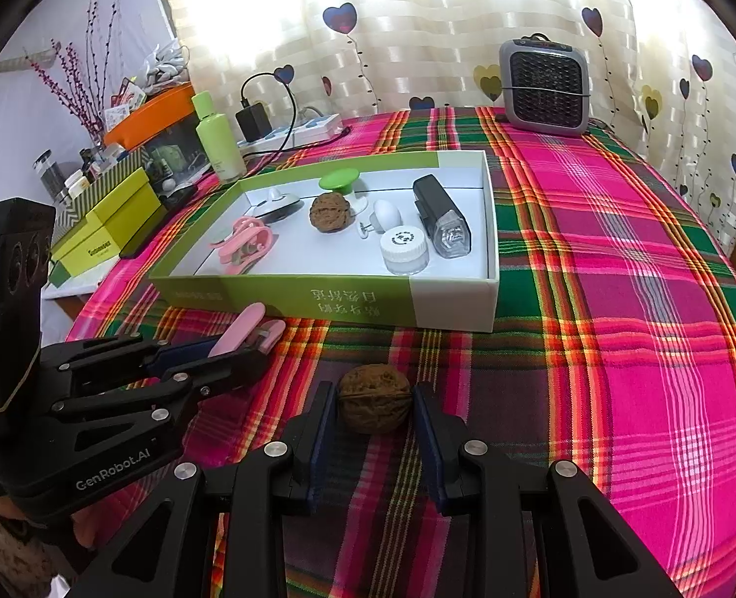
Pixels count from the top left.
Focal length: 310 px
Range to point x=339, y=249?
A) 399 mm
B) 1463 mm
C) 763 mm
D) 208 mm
D
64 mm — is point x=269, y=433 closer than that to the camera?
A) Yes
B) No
B
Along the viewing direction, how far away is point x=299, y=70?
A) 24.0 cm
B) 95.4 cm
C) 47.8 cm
C
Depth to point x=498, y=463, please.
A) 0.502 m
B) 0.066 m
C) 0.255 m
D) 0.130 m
B
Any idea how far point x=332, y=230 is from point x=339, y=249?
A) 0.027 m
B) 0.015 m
A
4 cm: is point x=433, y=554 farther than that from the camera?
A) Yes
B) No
A
